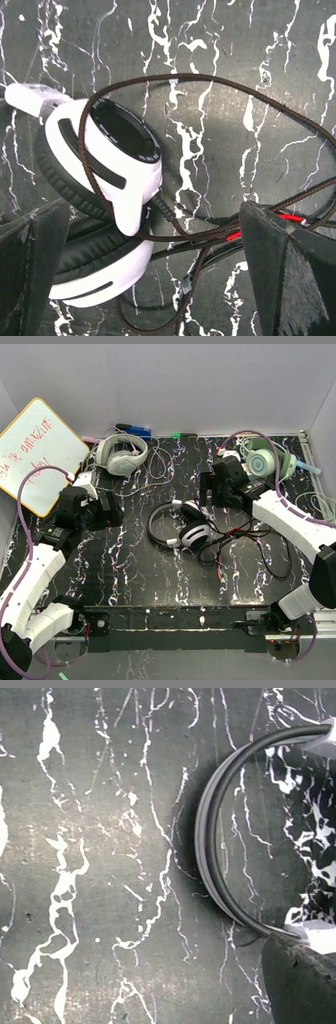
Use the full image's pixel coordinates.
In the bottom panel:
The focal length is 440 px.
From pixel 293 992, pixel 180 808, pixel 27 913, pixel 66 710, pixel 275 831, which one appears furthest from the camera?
pixel 275 831

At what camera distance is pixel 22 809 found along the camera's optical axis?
0.28 m

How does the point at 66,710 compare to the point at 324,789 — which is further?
the point at 324,789

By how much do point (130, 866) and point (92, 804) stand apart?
50 millimetres

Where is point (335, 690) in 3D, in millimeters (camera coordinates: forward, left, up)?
(397, -142, 141)

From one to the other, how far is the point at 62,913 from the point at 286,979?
0.19 metres

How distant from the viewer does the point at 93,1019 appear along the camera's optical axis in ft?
0.96

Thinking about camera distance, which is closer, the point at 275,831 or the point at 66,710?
the point at 66,710

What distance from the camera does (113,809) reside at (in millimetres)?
309

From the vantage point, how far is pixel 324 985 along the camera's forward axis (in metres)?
0.10

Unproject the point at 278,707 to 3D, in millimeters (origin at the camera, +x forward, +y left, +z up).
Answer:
(372, -89, 119)

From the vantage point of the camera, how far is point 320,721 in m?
0.39

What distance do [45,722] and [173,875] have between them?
0.14m

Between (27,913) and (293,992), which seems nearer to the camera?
(293,992)

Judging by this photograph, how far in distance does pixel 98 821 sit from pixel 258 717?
158 millimetres

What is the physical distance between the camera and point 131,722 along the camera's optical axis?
31.9 centimetres

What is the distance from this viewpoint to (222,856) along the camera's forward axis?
0.34 meters

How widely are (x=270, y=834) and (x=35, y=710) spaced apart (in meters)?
0.20

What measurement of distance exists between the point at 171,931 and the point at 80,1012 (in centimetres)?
8.5

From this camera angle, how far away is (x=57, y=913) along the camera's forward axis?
28.8 cm

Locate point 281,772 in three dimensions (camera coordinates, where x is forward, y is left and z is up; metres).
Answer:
(0.368, -0.090, 0.066)

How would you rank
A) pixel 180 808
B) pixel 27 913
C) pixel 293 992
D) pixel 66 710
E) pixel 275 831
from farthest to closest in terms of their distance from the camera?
pixel 275 831 > pixel 180 808 > pixel 66 710 > pixel 27 913 > pixel 293 992

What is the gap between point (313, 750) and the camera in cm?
33.6
